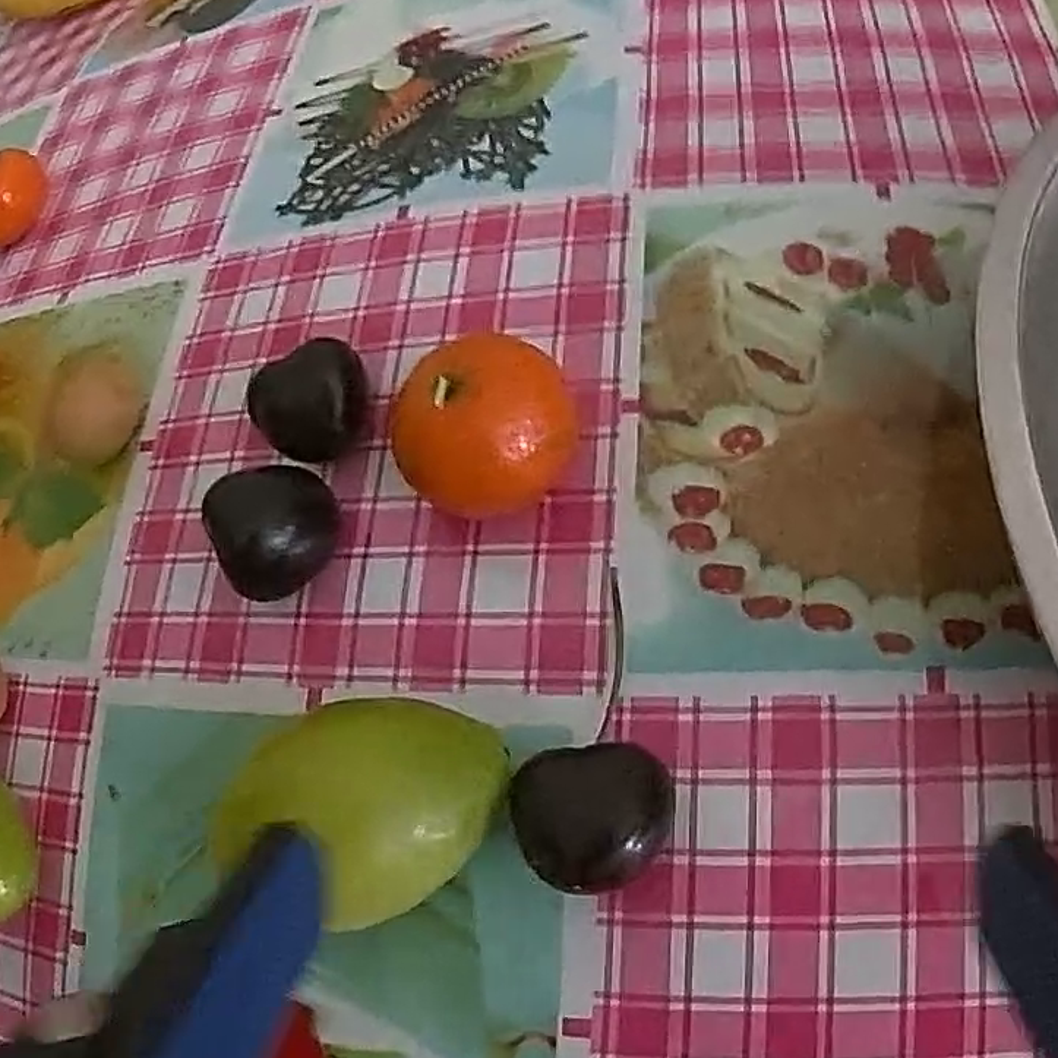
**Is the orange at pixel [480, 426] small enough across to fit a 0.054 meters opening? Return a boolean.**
true

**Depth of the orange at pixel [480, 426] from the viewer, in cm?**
Somewhere near 15.5 centimeters.

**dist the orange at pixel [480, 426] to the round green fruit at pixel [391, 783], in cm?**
That's roughly 6.4 centimeters.

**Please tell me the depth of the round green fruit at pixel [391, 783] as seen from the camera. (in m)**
That's 0.132 meters.

